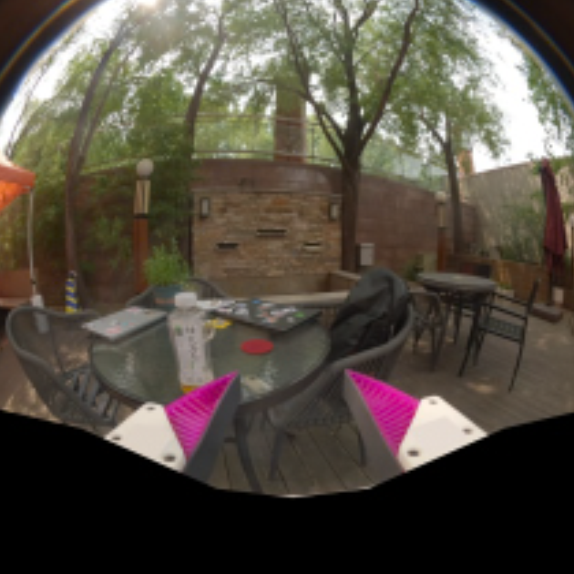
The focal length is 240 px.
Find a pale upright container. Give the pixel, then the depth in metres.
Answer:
[192, 348], 0.392 metres

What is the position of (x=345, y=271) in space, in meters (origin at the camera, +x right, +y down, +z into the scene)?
(1.033, -0.263, 4.119)

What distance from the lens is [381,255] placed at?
4408 mm

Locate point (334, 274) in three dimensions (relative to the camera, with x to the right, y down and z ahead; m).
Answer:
(0.787, -0.202, 3.889)

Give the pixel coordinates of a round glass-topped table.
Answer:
(157, 367)

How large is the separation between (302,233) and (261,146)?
64.64 inches

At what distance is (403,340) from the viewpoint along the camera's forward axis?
26.84 inches

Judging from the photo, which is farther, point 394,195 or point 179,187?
point 394,195

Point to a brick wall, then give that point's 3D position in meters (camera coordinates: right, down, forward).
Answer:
[266,236], at (-0.326, -0.795, 3.700)

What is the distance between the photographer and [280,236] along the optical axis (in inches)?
148.04

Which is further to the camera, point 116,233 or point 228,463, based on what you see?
point 116,233

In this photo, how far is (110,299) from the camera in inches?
107.60

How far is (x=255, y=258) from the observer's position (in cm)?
371.8

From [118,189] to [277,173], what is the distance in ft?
8.196

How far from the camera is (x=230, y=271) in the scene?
365.1cm

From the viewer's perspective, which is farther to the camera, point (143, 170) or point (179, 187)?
point (179, 187)

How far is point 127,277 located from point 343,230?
3.522m

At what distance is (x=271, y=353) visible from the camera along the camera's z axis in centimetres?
59.5

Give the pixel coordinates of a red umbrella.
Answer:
[1,181]

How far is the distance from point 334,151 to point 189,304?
4075 mm

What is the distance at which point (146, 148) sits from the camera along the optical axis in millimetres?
2433
